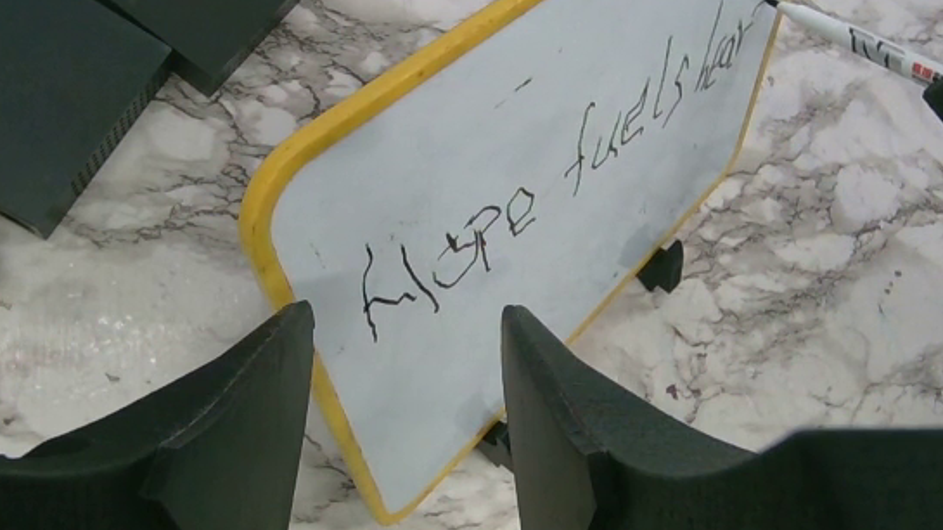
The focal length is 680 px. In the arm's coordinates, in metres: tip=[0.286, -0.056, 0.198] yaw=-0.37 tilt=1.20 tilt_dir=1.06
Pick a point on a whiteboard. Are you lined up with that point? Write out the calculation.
Whiteboard: pixel (518, 167)
Where the gripper would land if lowered vertically: (349, 351)
Error right in the image ≈ 0.050 m
Error up in the image ≈ 0.060 m
Image right, in the arm's axes = (cos(yaw), sin(yaw)) = (cos(-0.37), sin(-0.37)) = (0.932, -0.362)
Image up, in the arm's axes = (-sin(yaw), cos(yaw)) = (0.362, 0.932)
Move = error right · image right + error up · image up = 0.050 · (0.932, -0.362) + 0.060 · (0.362, 0.932) = (0.068, 0.038) m
New position = tip + move = (0.286, -0.056) + (0.068, 0.038) = (0.354, -0.018) m
Distance to move = √(0.068² + 0.038²) = 0.078 m
Lined up (within 0.02 m)? 0.078 ≥ 0.02, so no
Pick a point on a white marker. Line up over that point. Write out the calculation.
White marker: pixel (883, 52)
Where the gripper would land if lowered vertically: (349, 351)
Error right in the image ≈ 0.218 m
Error up in the image ≈ 0.132 m
Image right, in the arm's axes = (cos(yaw), sin(yaw)) = (cos(-0.37), sin(-0.37)) = (0.932, -0.362)
Image up, in the arm's axes = (-sin(yaw), cos(yaw)) = (0.362, 0.932)
Move = error right · image right + error up · image up = 0.218 · (0.932, -0.362) + 0.132 · (0.362, 0.932) = (0.251, 0.044) m
New position = tip + move = (0.286, -0.056) + (0.251, 0.044) = (0.537, -0.012) m
Distance to move = √(0.251² + 0.044²) = 0.255 m
Lined up before the move (within 0.02 m)? 0.255 ≥ 0.02, so no
